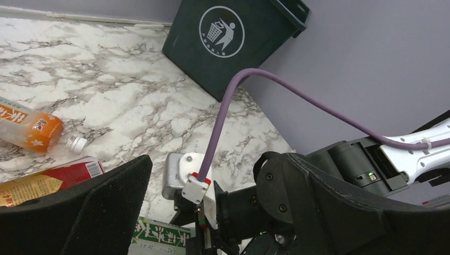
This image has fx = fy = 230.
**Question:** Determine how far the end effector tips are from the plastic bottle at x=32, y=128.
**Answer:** 35.0 centimetres

